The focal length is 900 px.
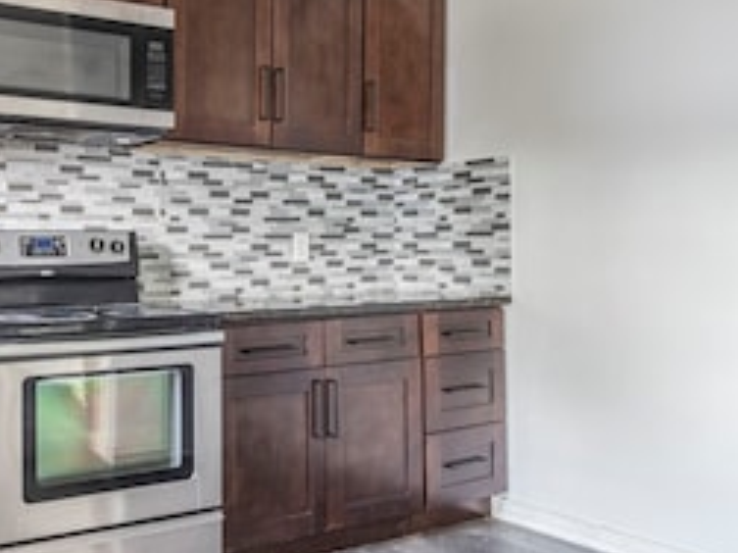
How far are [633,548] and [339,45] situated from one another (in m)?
2.06

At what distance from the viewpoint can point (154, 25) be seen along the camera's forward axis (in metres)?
2.81

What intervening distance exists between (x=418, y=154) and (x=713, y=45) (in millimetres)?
1122

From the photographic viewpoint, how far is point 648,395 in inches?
128

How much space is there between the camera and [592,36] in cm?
339

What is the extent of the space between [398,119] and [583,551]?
1735 millimetres

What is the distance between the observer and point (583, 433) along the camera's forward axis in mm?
3456

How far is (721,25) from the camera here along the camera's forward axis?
3057mm

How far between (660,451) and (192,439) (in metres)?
1.56

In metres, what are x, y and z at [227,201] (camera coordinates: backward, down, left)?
(-3.46, -0.29, 0.56)

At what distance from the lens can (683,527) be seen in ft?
10.4

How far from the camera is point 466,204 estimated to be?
389cm

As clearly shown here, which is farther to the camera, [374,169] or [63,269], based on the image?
[374,169]

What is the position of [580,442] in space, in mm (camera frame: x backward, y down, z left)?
(-3464, 597, -723)

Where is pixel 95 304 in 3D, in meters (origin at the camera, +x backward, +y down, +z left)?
(-2.97, 0.10, 0.95)

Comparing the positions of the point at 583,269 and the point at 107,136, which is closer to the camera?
the point at 107,136

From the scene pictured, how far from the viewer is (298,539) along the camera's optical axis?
3.05 meters

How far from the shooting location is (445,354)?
11.5ft

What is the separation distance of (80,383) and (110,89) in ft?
3.06

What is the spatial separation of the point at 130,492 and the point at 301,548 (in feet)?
2.53

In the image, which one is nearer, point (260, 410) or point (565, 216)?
point (260, 410)
